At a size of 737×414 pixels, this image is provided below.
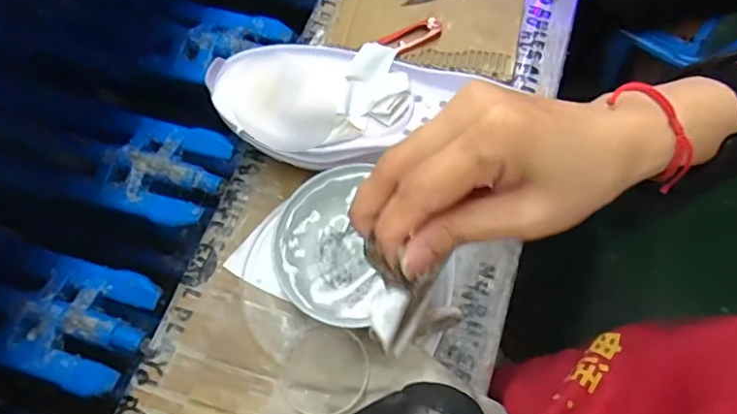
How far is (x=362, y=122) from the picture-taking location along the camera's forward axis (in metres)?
0.42

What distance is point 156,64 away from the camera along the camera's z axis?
1.871 feet

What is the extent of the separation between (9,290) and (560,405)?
0.45 m

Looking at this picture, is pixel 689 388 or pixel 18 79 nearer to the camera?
pixel 689 388

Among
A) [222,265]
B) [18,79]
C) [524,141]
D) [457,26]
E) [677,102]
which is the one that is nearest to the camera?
[524,141]

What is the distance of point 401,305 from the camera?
254mm

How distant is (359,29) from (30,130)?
1.063 feet

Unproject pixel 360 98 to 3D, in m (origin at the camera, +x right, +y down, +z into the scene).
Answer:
(-0.006, -0.081, 0.421)

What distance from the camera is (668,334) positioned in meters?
0.47

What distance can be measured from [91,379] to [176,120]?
0.23m

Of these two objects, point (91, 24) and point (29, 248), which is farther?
point (91, 24)

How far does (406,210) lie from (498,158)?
43 mm

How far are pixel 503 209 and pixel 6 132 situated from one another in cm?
51.6

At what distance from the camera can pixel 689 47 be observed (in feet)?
2.43

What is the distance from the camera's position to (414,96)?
1.397ft

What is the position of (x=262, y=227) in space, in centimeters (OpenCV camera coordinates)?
(-8.0, 1.5, 44.1)

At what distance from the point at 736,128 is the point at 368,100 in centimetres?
24.4

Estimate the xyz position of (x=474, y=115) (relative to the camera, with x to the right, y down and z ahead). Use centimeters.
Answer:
(4.3, -3.7, 22.3)

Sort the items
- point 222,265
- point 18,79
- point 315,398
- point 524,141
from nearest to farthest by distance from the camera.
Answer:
point 524,141
point 315,398
point 222,265
point 18,79

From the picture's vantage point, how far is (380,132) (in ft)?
1.37

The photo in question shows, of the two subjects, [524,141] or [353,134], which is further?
[353,134]

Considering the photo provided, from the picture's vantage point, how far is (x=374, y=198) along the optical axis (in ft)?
0.83

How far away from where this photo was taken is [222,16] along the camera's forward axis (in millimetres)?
587
